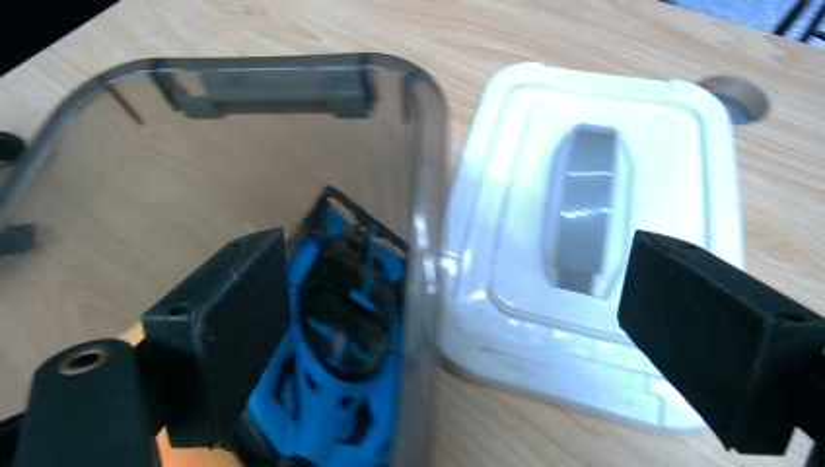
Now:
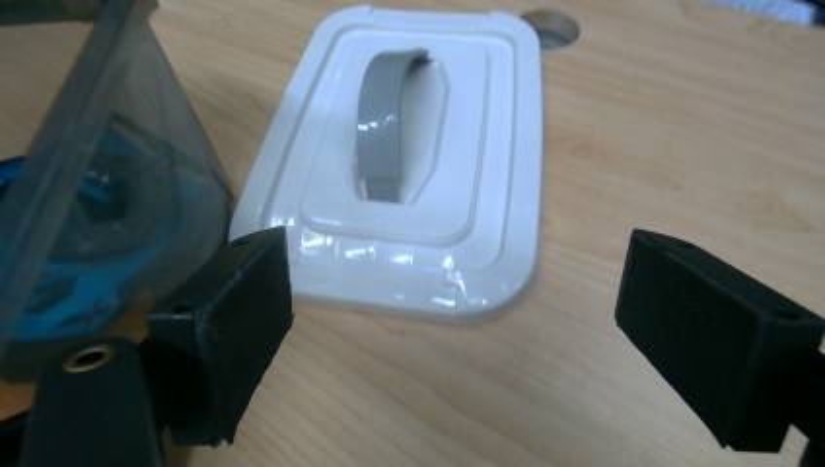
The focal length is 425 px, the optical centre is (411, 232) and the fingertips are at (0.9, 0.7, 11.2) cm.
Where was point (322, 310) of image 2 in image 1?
[516, 398]
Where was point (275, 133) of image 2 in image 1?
[459, 200]
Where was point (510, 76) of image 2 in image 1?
[699, 157]
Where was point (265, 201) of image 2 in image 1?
[456, 276]
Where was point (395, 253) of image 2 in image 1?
[590, 349]
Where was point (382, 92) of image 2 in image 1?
[587, 175]
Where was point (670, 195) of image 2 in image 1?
out of view
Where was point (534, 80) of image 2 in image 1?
[726, 163]
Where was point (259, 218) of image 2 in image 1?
[452, 293]
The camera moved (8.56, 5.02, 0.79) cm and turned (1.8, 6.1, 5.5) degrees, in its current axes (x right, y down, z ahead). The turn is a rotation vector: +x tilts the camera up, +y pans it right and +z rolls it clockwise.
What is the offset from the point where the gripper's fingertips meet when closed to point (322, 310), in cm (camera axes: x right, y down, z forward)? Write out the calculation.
Match in image 1: (516, 398)
Lens distortion: small
Without the rotation = (516, 398) rotated by (-1.8, -6.1, -5.5) degrees = (486, 401)
Disparity in x = 486 − 322 = 164 px
Pixels from centre = 486 − 411 = 75 px
Depth = (focal length × move right − pixels from centre × move ahead) / disparity = (425 × 8.56 − 75 × 0.79) / 164 = (3638 − 59.25) / 164 = 3578.75 / 164 = 21.8 cm
Right of the camera = (x − centre x) × depth / focal length = (322 − 411) × 21.8 / 425 = -4.6 cm
Down from the camera = (y − centre y) × depth / focal length = (310 − 232) × 21.8 / 425 = 4.0 cm
From the fingertips = (right, down, depth) − fingertips = (-4.6, 4.0, 21.8) − (0.9, 0.7, 11.2) = (-5.5, 3.3, 10.6) cm
Is that point where the fingertips would close? no
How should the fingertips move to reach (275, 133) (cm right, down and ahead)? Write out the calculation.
Match in image 1: (459, 200)
Lens distortion: small
Without the rotation = (459, 200) rotated by (-1.8, -6.1, -5.5) degrees = (411, 211)
Disparity in x = 411 − 275 = 136 px
Pixels from centre = 411 − 411 = 0 px
Depth = (focal length × move right − pixels from centre × move ahead) / disparity = (425 × 8.56 − 0 × 0.79) / 136 = (3638 − 0) / 136 = 3638 / 136 = 26.8 cm
Right of the camera = (x − centre x) × depth / focal length = (275 − 411) × 26.8 / 425 = -8.6 cm
Down from the camera = (y − centre y) × depth / focal length = (133 − 232) × 26.8 / 425 = -6.2 cm
From the fingertips = (right, down, depth) − fingertips = (-8.6, -6.2, 26.8) − (0.9, 0.7, 11.2) = (-9.5, -6.9, 15.6) cm
Is that point where the fingertips would close? no
